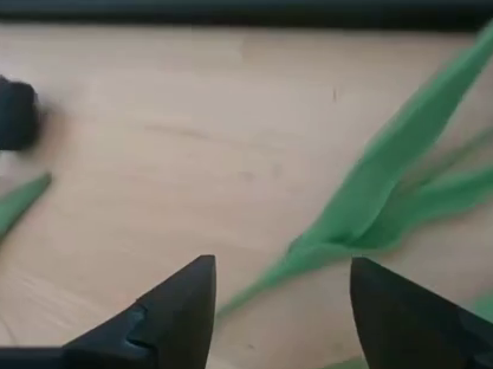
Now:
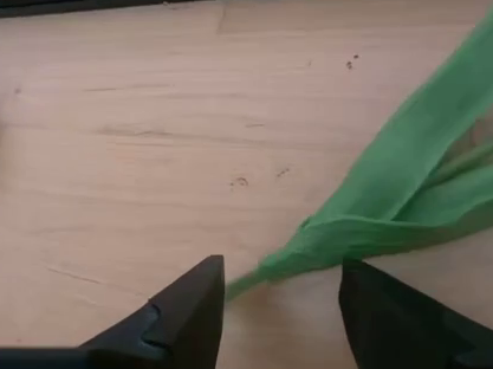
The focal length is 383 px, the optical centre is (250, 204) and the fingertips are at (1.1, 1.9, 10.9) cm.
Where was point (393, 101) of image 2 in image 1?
[365, 128]
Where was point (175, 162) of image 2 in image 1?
[201, 156]
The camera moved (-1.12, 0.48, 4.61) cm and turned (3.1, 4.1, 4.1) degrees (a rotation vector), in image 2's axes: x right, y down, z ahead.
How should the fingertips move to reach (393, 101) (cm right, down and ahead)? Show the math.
Same point in image 1: (365, 128)
Lens distortion: small
With the camera's turn undone = (365, 128) rotated by (-3.1, -4.1, -4.1) degrees = (330, 144)
Disparity in x = 330 − 393 = -63 px
Pixels from centre = 330 − 250 = 80 px
Depth = (focal length × move right − pixels from centre × move ahead) ÷ disparity = (383 × (-1.12) − 80 × 4.61) ÷ (-63) = (-428.96 − 368.8) ÷ (-63) = -797.76 ÷ (-63) = 12.7 cm
Right of the camera = (x − centre x) × depth ÷ focal length = (393 − 250) × 12.7 ÷ 383 = 4.7 cm
Down from the camera = (y − centre y) × depth ÷ focal length = (101 − 204) × 12.7 ÷ 383 = -3.4 cm
Offset = (right, down, depth) − fingertips = (4.7, -3.4, 12.7) − (1.1, 1.9, 10.9) = (3.6, -5.3, 1.8) cm
Between the fingers? no
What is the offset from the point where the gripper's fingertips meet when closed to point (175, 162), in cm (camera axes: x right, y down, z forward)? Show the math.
Same point in image 1: (201, 156)
Lens distortion: small
With the camera's turn undone = (201, 156) rotated by (-3.1, -4.1, -4.1) degrees = (171, 181)
Disparity in y = 181 − 162 = 19 px
Pixels from centre = 181 − 204 = -23 px
Depth = (focal length × move down − pixels from centre × move ahead) ÷ disparity = (383 × 0.48 − (-23) × 4.61) ÷ 19 = (183.84 − (-106.03)) ÷ 19 = 289.87 ÷ 19 = 15.3 cm
Right of the camera = (x − centre x) × depth ÷ focal length = (175 − 250) × 15.3 ÷ 383 = -3.0 cm
Down from the camera = (y − centre y) × depth ÷ focal length = (162 − 204) × 15.3 ÷ 383 = -1.7 cm
Offset = (right, down, depth) − fingertips = (-3.0, -1.7, 15.3) − (1.1, 1.9, 10.9) = (-4.1, -3.6, 4.4) cm
Between the fingers? no
